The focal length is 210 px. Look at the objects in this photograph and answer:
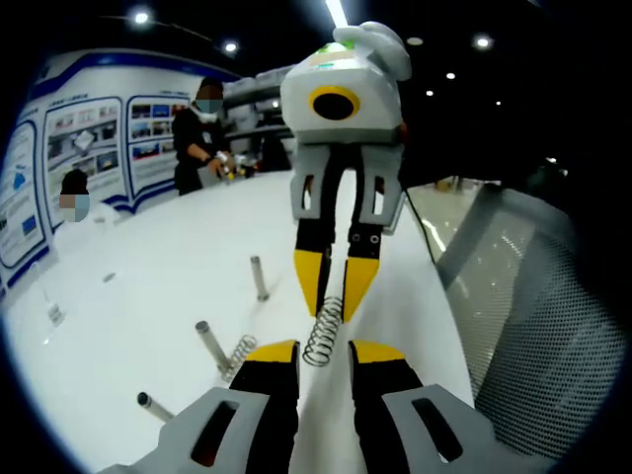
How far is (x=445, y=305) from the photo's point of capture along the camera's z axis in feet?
0.721

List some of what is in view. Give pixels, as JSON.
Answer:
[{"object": "grey mesh chair", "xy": [523, 316]}]

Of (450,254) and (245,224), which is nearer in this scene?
(450,254)

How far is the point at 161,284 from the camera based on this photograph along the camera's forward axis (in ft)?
0.858

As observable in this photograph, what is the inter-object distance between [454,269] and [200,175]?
1474mm

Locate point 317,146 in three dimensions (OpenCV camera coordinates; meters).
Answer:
(-0.002, -0.072, 0.144)

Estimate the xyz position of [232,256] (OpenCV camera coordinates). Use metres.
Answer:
(-0.157, 0.023, 0.350)

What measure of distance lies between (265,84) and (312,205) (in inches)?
102.77

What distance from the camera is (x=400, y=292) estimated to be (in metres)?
0.252

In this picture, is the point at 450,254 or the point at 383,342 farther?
the point at 450,254

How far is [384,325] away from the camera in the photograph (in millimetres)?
204

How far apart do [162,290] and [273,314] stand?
191 mm

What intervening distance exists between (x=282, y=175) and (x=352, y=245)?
1.356m

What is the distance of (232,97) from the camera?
2.053 meters

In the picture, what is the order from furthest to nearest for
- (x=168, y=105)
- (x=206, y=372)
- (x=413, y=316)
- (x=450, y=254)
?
(x=168, y=105) > (x=450, y=254) > (x=413, y=316) > (x=206, y=372)

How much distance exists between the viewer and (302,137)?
13.8 cm

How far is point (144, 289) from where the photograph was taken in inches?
9.66

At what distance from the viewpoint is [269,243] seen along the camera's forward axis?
39.5 cm
